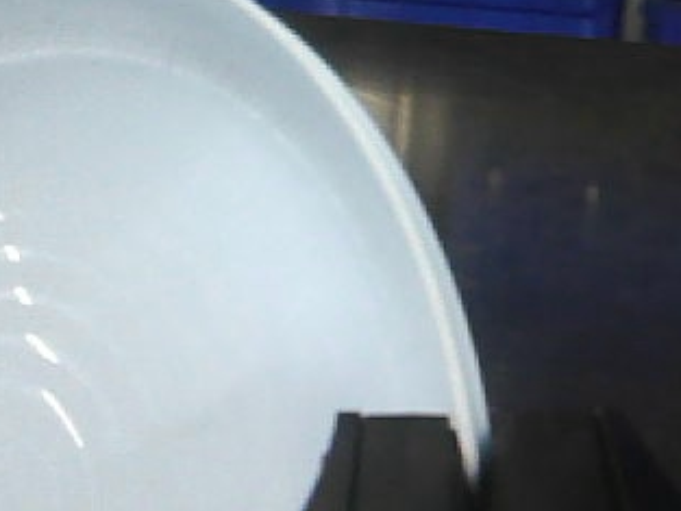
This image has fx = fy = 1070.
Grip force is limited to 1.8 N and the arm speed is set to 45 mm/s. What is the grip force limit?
The grip force limit is 1.8 N.
Depth to pixel (x=590, y=227), please. I need it in mm.
457 millimetres
Checking: how far is pixel (x=503, y=146) from my camera right now? I need it in mm.
504 millimetres
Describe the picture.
A close view shows part of a glossy white dish on a dark, shiny surface, with black gripper fingers at its rim and blue objects in the background.
Which is further off, pixel (x=497, y=114) or pixel (x=11, y=429)?
pixel (x=497, y=114)
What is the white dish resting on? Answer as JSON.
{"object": "white dish", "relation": "on", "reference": "dark shiny table"}
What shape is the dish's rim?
Round and curved
Going by depth from the camera, is the pale bluish-white round shiny plate at (x=42, y=366) the nearer one relative to the dark shiny steel table at (x=649, y=279)?
yes
